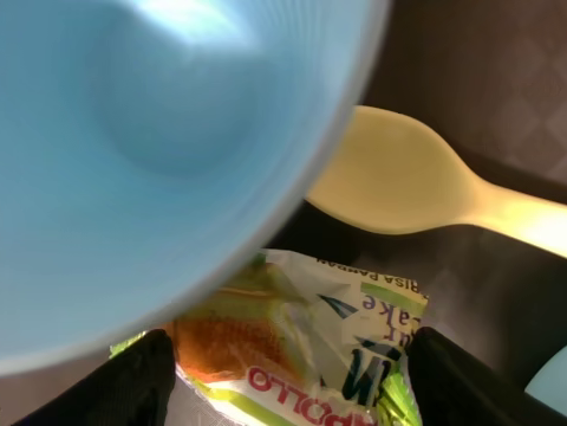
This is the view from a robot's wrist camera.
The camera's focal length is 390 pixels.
Is distance camera to point column 145, row 129 smaller than 0.2 meters?
Answer:
Yes.
How far does the camera sit from point column 111, row 53, in metres? Answer in a sentence.
Answer:
Relative to the camera, point column 111, row 53 sits at a depth of 0.108 meters.
Of the two, point column 415, row 385 and point column 499, row 89, which is closest to the camera? Answer in a sentence.
Answer:
Depth-wise, of point column 415, row 385 and point column 499, row 89, the nearer is point column 415, row 385.
Which of point column 457, row 136 and point column 142, row 357 is at the front, depth-wise? Answer in a sentence.
Answer:
Between point column 457, row 136 and point column 142, row 357, the one more in the foreground is point column 142, row 357.
